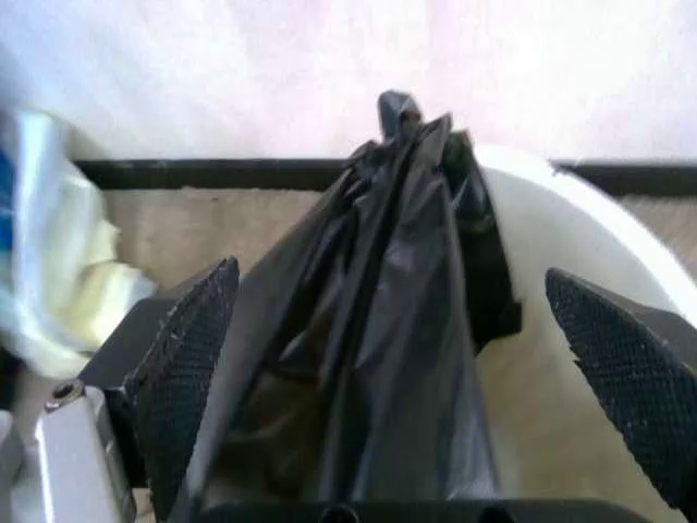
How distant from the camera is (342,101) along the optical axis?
0.438 m

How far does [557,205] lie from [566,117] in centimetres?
25.3

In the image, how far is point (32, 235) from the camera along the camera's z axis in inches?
18.07

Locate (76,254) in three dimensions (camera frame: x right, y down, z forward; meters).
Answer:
(-0.372, -0.011, 0.490)

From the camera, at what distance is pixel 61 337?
453 mm

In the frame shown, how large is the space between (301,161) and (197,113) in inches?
5.89

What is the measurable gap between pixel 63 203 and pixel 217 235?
0.679 feet

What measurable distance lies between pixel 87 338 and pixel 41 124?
241mm

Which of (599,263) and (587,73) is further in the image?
(587,73)

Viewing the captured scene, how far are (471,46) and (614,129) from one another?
0.653 ft

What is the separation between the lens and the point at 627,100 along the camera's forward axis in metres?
0.383

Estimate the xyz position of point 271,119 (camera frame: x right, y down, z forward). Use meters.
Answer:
(-0.096, -0.146, 0.474)

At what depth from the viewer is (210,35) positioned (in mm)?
397

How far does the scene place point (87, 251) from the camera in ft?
1.652

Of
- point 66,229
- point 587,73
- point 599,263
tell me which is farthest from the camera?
point 66,229

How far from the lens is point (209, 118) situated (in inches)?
19.29

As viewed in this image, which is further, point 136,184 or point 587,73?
point 136,184

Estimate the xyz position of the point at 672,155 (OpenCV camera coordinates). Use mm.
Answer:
(402, -100, 426)

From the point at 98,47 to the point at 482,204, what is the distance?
0.472 m

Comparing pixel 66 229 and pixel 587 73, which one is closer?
pixel 587 73

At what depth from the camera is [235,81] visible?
0.439 metres

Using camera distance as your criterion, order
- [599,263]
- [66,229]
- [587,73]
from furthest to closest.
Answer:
[66,229]
[587,73]
[599,263]

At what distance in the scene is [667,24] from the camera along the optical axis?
32.4cm
